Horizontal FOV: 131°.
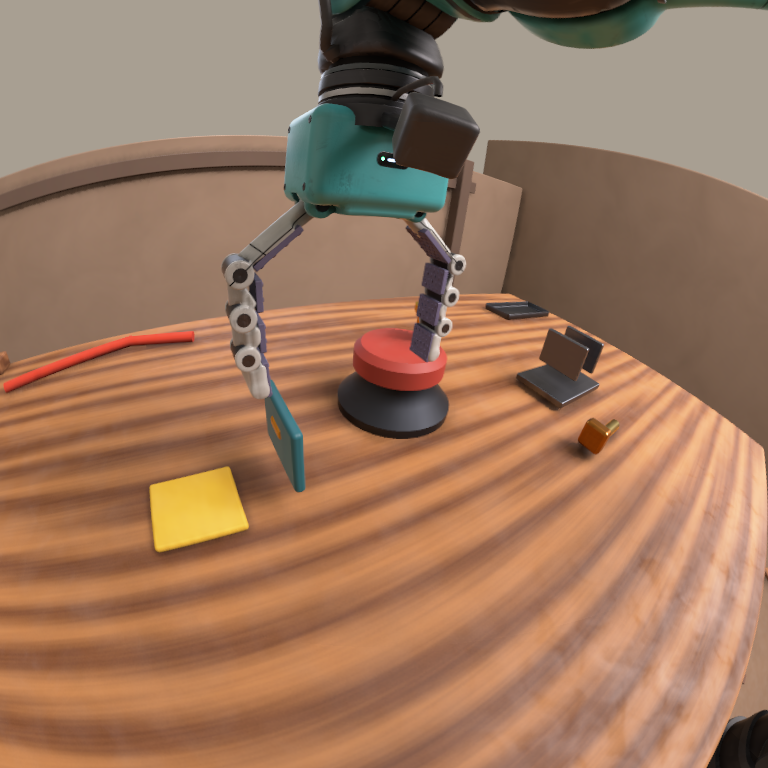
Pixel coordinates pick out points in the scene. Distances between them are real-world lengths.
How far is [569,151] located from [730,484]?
2.59 m

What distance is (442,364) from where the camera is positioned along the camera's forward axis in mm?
387

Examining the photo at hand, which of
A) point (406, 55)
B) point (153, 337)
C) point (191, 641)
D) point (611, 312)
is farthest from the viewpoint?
point (611, 312)

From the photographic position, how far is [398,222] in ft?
6.30

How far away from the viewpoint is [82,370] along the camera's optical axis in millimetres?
414

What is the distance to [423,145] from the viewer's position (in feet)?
0.29

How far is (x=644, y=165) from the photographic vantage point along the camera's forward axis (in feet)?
4.63

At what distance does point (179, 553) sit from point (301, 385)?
0.933ft

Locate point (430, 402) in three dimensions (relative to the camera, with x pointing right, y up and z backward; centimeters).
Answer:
(5.7, -2.3, -40.5)

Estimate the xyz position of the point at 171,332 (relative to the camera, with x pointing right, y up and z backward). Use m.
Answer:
(-0.418, 0.101, -0.564)

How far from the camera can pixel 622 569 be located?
24.0 cm

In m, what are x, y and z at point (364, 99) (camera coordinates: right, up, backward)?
(-0.009, 0.132, -0.116)

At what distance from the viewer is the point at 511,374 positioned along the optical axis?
567 millimetres

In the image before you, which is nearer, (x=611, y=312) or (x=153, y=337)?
(x=153, y=337)

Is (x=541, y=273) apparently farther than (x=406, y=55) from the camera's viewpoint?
Yes

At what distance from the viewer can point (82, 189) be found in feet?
2.95

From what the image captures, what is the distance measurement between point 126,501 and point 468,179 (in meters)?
2.34

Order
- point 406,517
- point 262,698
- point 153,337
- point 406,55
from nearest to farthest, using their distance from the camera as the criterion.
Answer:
point 406,55, point 262,698, point 406,517, point 153,337

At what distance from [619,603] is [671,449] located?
355 mm

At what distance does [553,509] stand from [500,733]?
234 mm

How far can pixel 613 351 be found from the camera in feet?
2.55

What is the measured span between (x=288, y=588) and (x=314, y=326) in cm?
50.9

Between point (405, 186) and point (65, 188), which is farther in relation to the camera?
point (65, 188)
